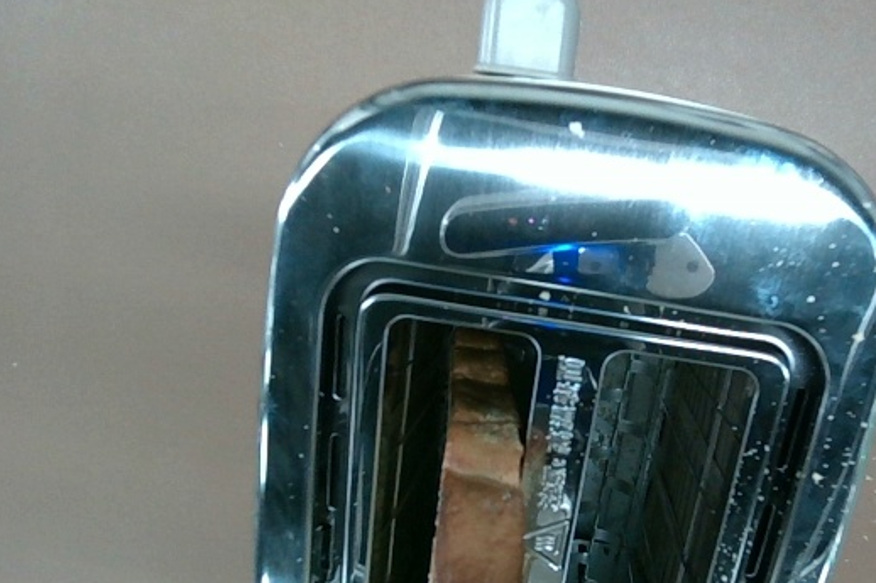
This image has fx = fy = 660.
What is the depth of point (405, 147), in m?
0.140
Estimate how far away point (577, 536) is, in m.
0.203
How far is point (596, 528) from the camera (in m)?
0.213
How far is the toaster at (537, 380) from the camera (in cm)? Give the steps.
Actual size ≈ 14.7 cm
Opposite edges: (269, 295), (857, 482)
Apparent size = √((857 - 269)² + (482 - 295)²) = 617 px
Depth = focal length · actual size / apparent size = 660 · 14.7 / 617 = 15.7 cm
